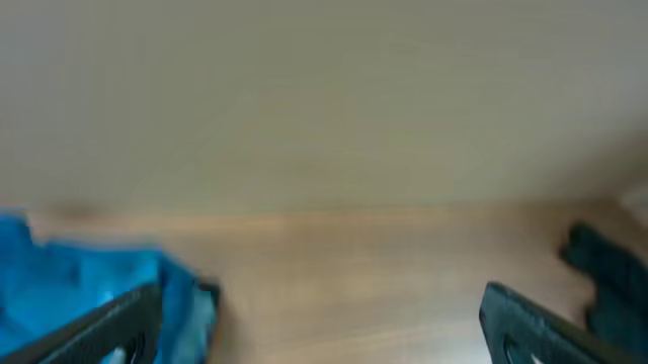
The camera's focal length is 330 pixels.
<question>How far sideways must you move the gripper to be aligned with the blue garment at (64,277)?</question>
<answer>Left by 28.6 centimeters.</answer>
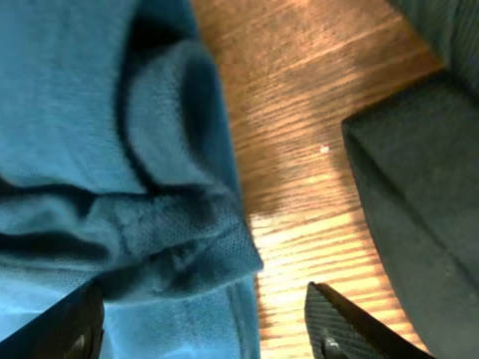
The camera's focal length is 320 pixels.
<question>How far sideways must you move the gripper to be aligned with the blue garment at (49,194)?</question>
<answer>Left by 6.1 centimeters.</answer>
